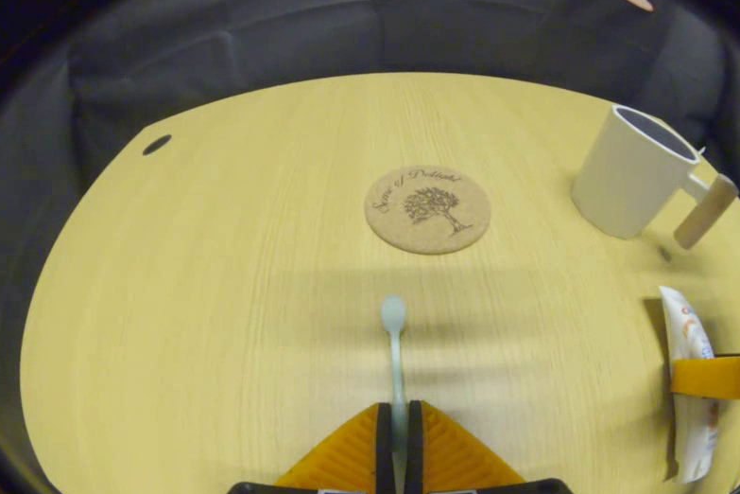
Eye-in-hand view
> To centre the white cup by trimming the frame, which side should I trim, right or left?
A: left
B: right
A
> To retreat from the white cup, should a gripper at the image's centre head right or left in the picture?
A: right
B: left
B
